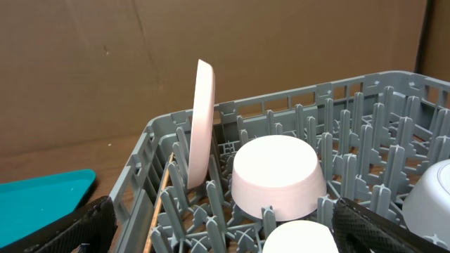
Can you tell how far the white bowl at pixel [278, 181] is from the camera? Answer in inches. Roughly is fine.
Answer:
9
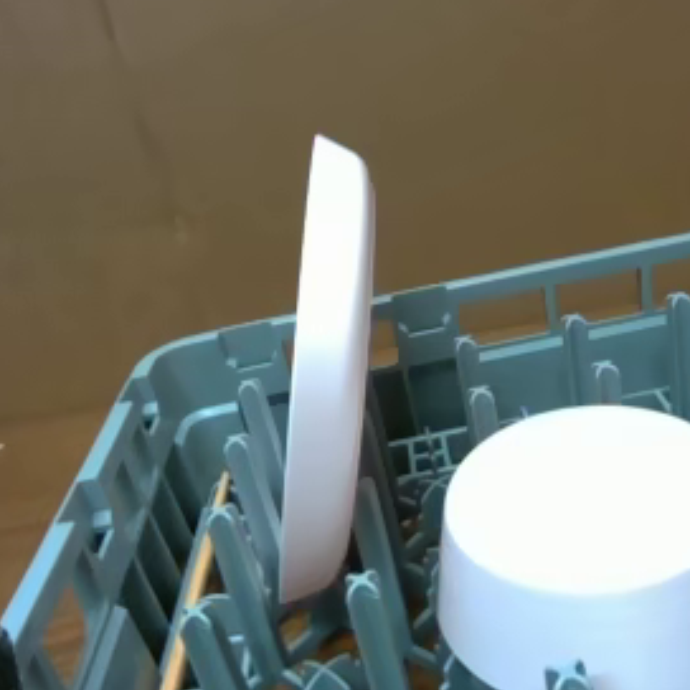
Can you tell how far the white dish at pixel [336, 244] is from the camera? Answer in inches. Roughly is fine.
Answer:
10
